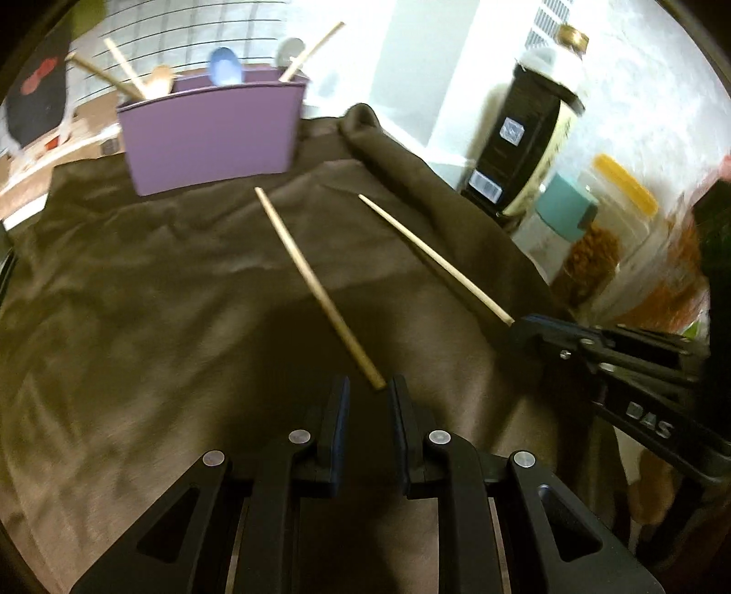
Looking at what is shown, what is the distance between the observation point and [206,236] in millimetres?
189

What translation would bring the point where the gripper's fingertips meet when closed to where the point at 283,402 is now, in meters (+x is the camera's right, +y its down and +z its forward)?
(-0.042, 0.013, 0.003)

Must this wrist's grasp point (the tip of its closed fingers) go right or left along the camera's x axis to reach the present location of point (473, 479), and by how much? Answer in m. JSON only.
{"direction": "right", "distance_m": 0.027}

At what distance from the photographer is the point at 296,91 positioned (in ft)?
0.63

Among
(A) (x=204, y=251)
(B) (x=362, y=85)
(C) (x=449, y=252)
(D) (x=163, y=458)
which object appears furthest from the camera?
(B) (x=362, y=85)

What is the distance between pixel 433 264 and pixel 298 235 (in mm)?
109

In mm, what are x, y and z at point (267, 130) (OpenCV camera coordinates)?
(-95, -169, 217)

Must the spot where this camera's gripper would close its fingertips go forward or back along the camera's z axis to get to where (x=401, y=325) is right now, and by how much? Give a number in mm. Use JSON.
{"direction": "forward", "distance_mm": 49}

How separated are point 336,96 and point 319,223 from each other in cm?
27.8

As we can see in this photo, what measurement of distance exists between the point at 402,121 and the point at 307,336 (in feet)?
0.97

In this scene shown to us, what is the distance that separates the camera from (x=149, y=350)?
128mm

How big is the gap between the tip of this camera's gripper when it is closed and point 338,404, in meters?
0.04

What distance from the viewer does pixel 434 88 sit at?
0.740ft

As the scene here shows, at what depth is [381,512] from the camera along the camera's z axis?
0.11 meters

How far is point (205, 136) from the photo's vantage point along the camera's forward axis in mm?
191

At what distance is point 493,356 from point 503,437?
0.06 metres

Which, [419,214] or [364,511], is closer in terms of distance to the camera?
[364,511]

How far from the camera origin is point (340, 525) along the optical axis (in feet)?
0.33

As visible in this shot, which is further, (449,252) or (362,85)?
(362,85)

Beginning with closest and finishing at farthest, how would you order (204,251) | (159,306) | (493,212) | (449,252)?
(159,306) → (204,251) → (449,252) → (493,212)

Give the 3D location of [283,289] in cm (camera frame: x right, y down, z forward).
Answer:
(-5.4, -1.3, 17.7)

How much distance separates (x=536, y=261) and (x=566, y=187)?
0.07m

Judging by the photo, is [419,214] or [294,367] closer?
[294,367]

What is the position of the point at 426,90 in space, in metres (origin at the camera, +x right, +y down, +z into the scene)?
(0.066, -0.242, 0.237)

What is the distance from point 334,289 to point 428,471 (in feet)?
0.45

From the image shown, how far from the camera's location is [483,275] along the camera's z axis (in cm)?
21.1

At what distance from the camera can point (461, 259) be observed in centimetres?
22.3
